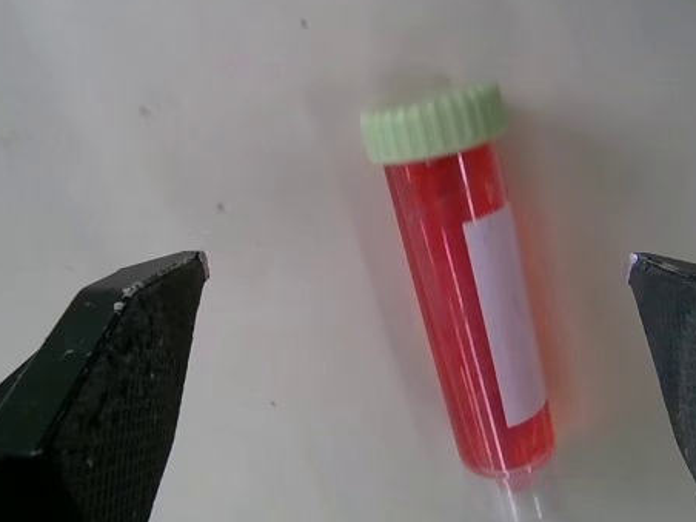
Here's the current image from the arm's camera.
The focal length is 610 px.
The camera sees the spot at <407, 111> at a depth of 13 cm.
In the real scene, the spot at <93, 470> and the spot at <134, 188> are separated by 11 cm, point to point.
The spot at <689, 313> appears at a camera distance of 8 cm.
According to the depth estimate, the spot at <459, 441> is 17 cm from the camera.
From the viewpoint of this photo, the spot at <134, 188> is 16 cm away.
